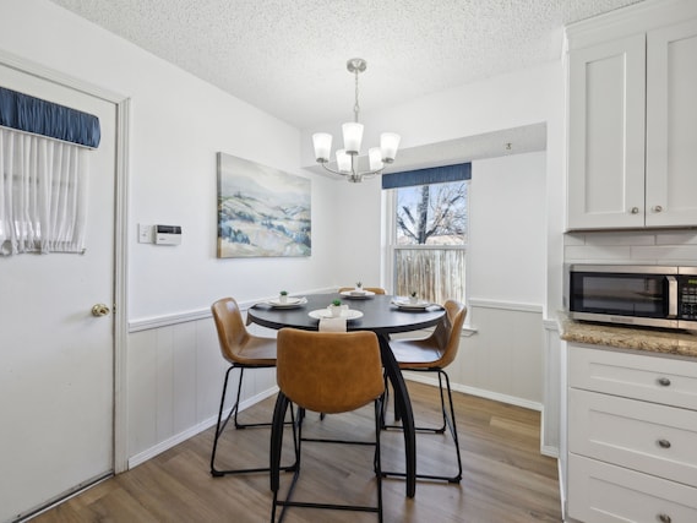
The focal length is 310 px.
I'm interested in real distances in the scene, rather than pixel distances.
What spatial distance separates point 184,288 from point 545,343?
95.9 inches

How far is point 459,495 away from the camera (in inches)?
64.4

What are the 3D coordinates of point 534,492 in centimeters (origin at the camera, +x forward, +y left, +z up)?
(165, -99, -123)

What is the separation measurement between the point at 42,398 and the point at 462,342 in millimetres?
2936

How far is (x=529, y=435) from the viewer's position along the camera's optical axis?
2182 mm

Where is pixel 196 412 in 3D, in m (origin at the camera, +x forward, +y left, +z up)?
(2.26, 1.08, -1.07)

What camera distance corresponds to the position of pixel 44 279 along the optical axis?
1.59 m

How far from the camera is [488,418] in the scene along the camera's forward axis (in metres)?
2.43

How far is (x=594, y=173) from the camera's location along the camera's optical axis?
1594mm

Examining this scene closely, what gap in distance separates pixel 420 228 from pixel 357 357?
2.28 meters

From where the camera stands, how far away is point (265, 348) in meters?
2.06

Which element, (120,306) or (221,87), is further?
(221,87)

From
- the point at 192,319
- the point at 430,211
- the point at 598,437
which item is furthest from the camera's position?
the point at 430,211

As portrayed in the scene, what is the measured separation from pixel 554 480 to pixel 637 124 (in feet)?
6.32

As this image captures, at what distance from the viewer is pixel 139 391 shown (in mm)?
1939

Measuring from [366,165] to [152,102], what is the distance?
5.84ft

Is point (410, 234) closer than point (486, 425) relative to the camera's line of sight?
No

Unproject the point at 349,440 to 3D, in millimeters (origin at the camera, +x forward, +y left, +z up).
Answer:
(2156, -12, -1231)

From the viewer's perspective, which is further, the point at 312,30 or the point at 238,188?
the point at 238,188

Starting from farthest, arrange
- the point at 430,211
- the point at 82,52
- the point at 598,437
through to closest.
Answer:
the point at 430,211 → the point at 82,52 → the point at 598,437

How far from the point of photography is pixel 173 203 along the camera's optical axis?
6.98 ft

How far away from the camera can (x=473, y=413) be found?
8.22ft

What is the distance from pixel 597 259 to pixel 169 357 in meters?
2.74
